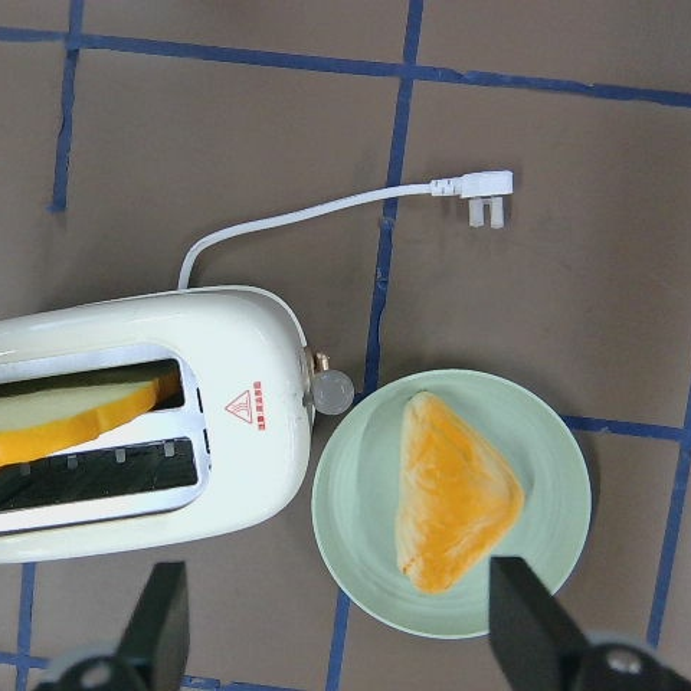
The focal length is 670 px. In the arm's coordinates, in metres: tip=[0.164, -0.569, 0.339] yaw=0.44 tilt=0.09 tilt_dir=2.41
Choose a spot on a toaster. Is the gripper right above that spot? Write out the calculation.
Toaster: at (205, 467)
Going straight down, the gripper lands at: (320, 410)
Offset right in the picture ≈ -0.062 m
Offset up in the picture ≈ -0.010 m
Picture right, in the arm's axes = (cos(yaw), sin(yaw)) = (cos(0.44), sin(0.44)) = (0.905, 0.426)
Picture up, in the arm's axes = (-sin(yaw), cos(yaw)) = (-0.426, 0.905)
Move = offset right × picture right + offset up × picture up = -0.062 × (0.905, 0.426) + (-0.010) × (-0.426, 0.905) = (-0.052, -0.035) m
Goal = tip + move = (0.164, -0.569) + (-0.052, -0.035) = (0.112, -0.604) m
Distance to move = √((-0.052)² + (-0.035)²) = 0.063 m
Lined up (within 0.02 m)? 0.063 ≥ 0.02, so no
